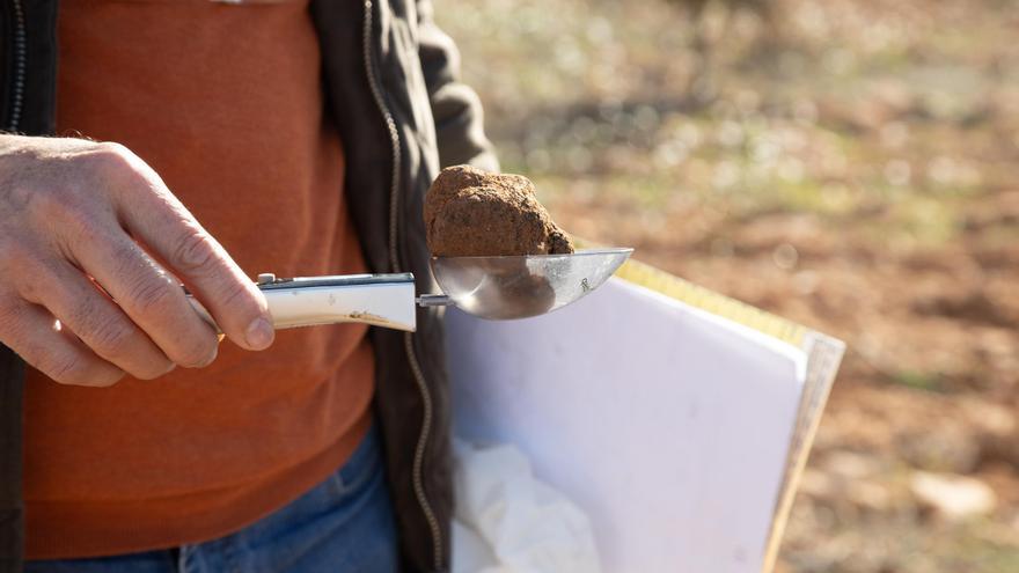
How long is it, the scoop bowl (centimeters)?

8.0 cm

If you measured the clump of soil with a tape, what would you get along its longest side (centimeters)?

6.3 cm

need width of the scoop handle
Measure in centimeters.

1.8 cm

